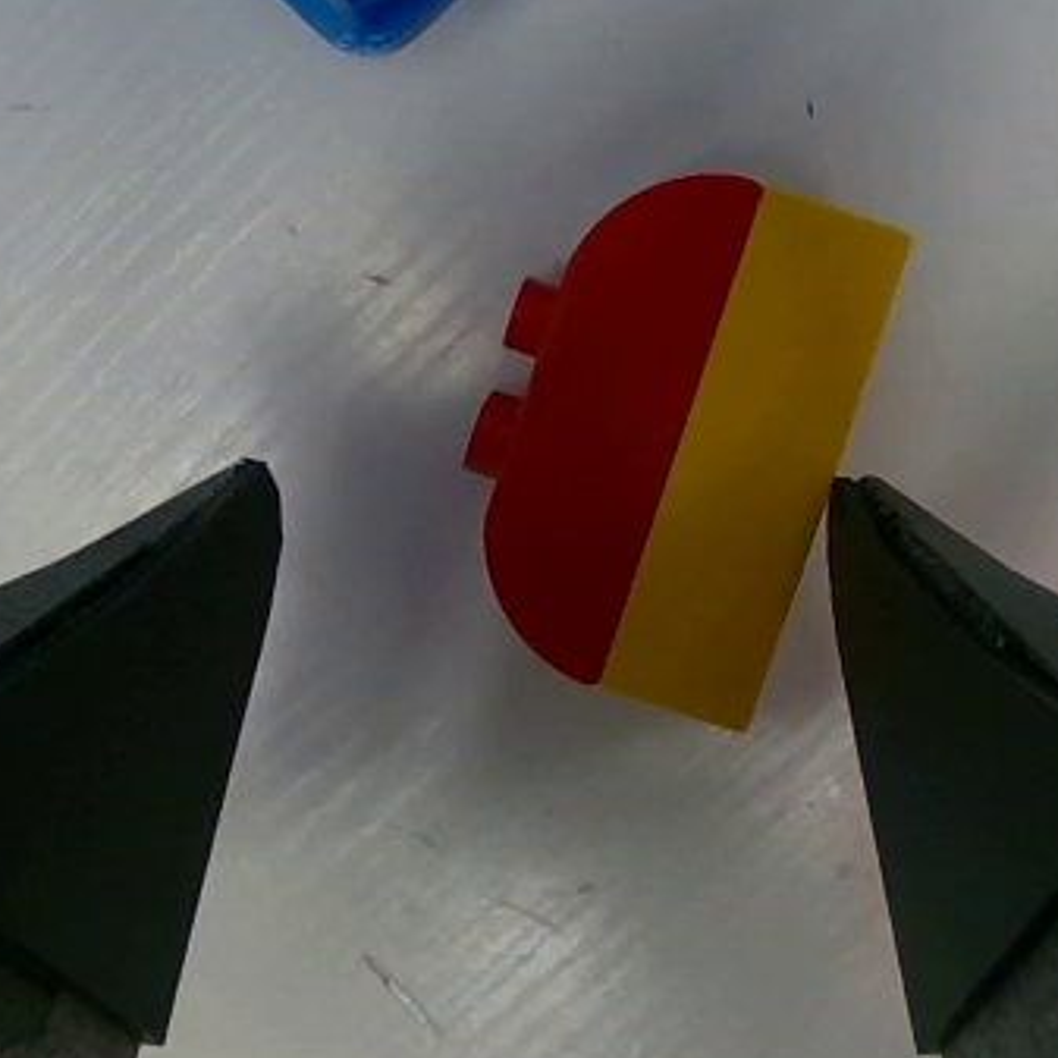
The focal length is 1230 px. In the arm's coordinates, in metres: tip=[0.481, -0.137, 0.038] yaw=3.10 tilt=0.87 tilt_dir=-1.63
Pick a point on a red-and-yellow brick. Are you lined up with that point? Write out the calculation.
Red-and-yellow brick: pixel (698, 441)
Spot straight below the gripper: (549, 499)
Offset right in the picture: about 0.018 m
Offset up in the picture: about 0.007 m
Picture right, in the arm's axes = (cos(yaw), sin(yaw)) = (cos(3.10), sin(3.10)) = (-0.999, 0.042)
Picture up, in the arm's axes = (-sin(yaw), cos(yaw)) = (-0.042, -0.999)
Move = offset right * picture right + offset up * picture up = 0.018 * (-0.999, 0.042) + 0.007 * (-0.042, -0.999) = (-0.018, -0.006) m
New position = tip + move = (0.481, -0.137) + (-0.018, -0.006) = (0.463, -0.143) m
Distance to move = sqrt((-0.018)^2 + (-0.006)^2) = 0.019 m
Lined up (within 0.02 m)? 0.019 < 0.02, so yes
